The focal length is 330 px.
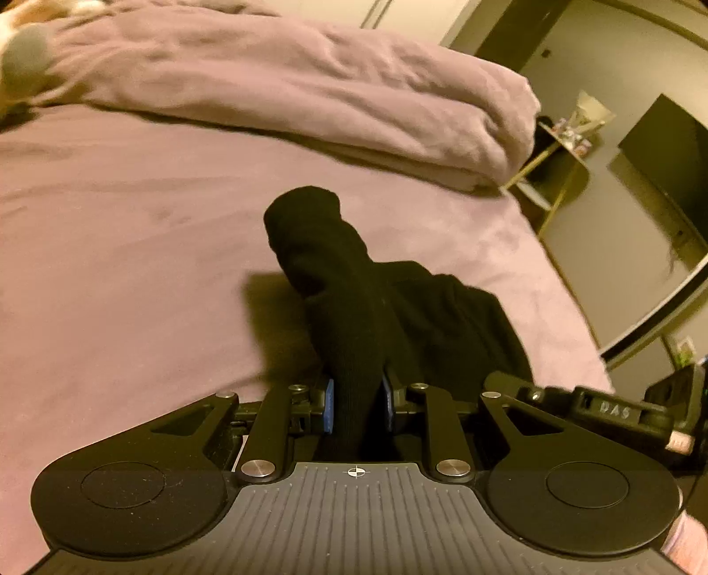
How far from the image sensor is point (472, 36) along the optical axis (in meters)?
2.567

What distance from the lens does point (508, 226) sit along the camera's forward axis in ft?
1.945

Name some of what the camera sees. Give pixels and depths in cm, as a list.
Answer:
- purple bed [111, 266]: 21.5 cm
- rumpled purple duvet [310, 89]: 44.5 cm

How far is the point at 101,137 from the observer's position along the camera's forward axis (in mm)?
287

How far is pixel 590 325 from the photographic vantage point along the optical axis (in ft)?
5.163

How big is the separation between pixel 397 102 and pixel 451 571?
57.6 centimetres

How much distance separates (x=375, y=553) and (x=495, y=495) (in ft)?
0.084

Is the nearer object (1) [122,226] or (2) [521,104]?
(1) [122,226]

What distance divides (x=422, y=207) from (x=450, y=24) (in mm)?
1821

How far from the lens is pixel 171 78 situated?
346mm

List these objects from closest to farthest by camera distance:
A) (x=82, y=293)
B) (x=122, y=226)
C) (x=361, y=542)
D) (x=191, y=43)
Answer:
(x=361, y=542), (x=82, y=293), (x=122, y=226), (x=191, y=43)

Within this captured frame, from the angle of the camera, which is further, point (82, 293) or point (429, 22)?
point (429, 22)

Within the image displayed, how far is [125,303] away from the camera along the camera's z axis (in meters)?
0.205

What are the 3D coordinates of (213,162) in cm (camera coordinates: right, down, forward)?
(-16.7, -15.3, 34.4)

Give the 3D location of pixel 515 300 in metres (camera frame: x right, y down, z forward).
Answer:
(0.225, 0.010, 0.431)

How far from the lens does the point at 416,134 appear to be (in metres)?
0.494

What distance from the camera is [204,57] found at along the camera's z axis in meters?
0.375

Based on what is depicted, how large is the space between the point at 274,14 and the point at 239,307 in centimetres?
60.9
